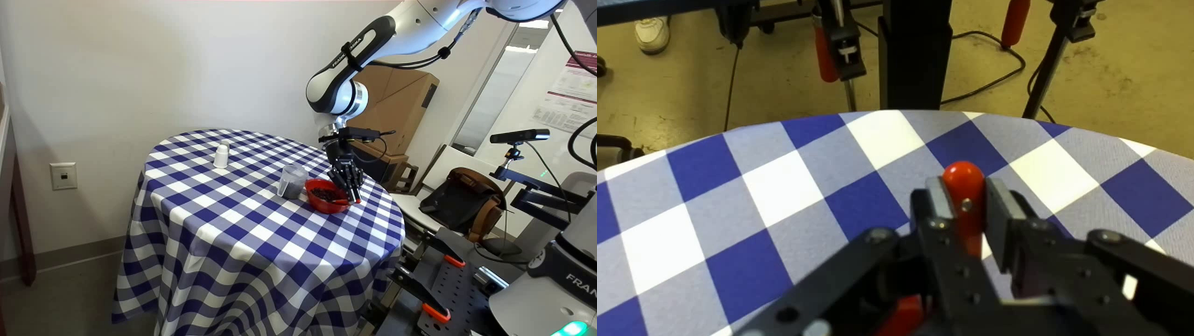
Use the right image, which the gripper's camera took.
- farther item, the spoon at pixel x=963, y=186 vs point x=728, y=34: point x=728, y=34
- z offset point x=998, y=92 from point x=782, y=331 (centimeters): 124.3
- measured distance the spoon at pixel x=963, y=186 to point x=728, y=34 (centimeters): 30.4
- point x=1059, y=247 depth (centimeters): 11.6
